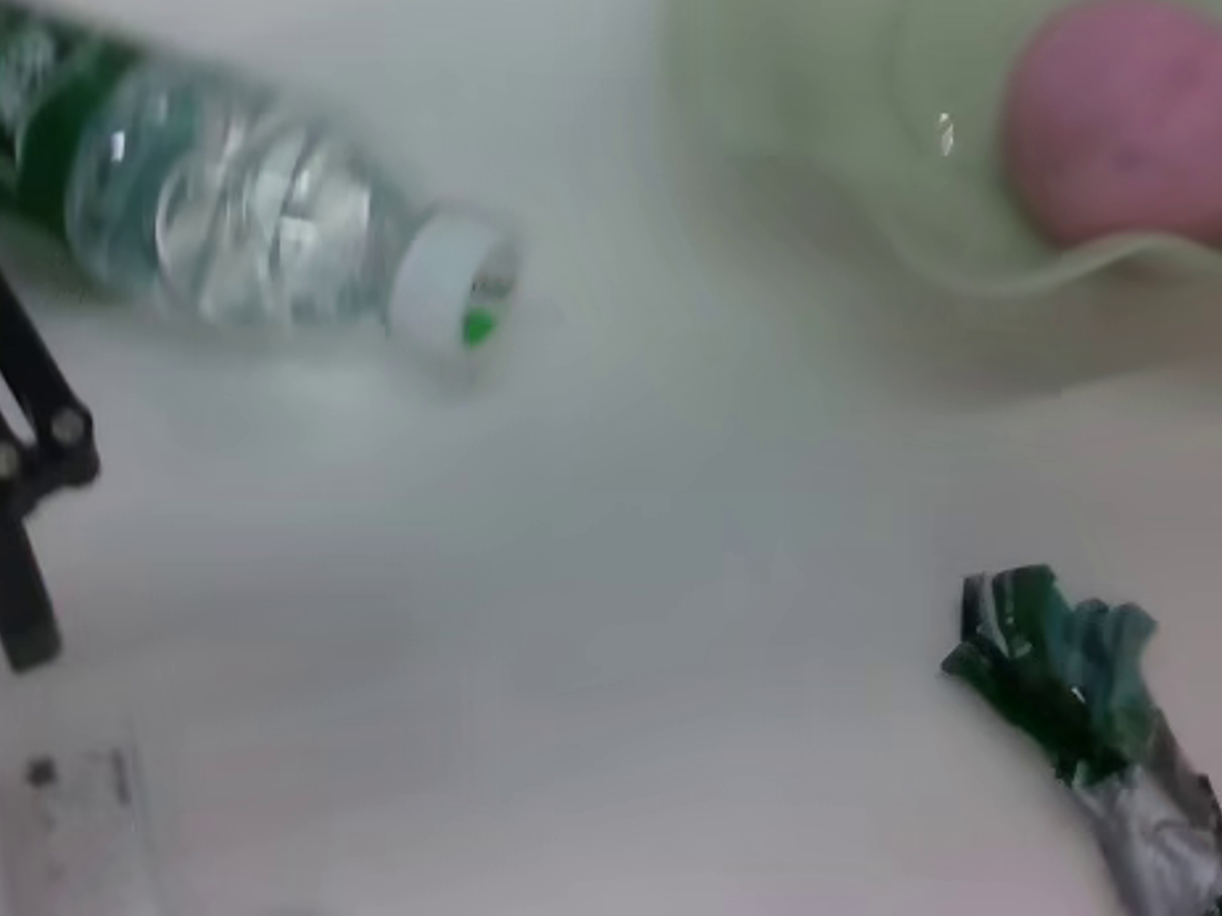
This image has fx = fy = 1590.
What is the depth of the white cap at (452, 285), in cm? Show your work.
True span ≈ 3.3 cm
Edges: (423, 352), (482, 220)
Span in the image = √((482 - 423)² + (352 - 220)²) = 145 px
Depth = focal length × true span / span in the image = 1590 × 3.3 / 145 = 36.2 cm
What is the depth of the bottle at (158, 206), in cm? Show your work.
True span ≈ 5.6 cm
Edges: (128, 292), (208, 68)
Span in the image = √((208 - 128)² + (292 - 68)²) = 238 px
Depth = focal length × true span / span in the image = 1590 × 5.6 / 238 = 37.4 cm
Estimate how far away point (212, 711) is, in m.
0.343
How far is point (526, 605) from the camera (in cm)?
35.1
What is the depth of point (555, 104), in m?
0.431
